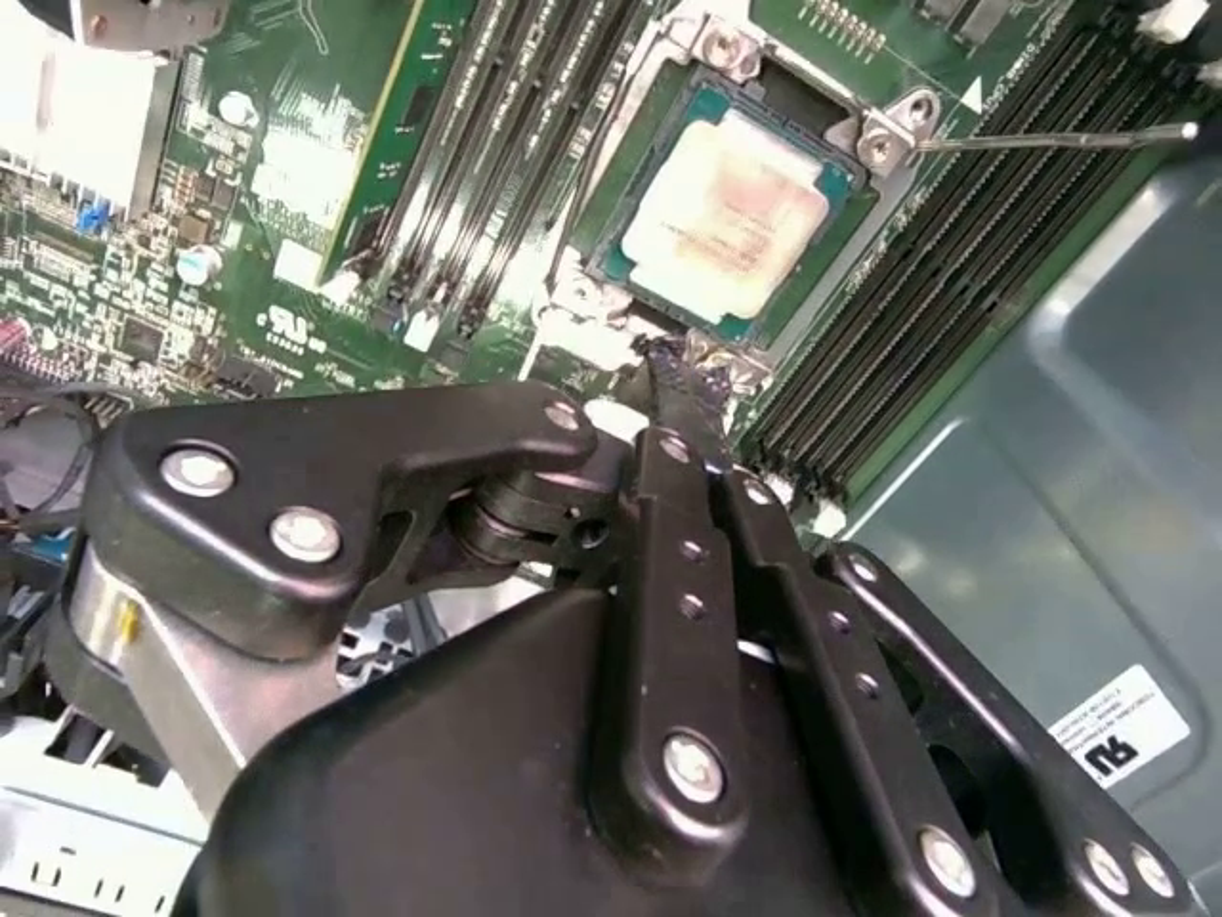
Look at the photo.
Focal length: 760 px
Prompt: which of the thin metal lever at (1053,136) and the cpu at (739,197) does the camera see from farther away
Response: the cpu

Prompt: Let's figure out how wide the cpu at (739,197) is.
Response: around 0.044 metres

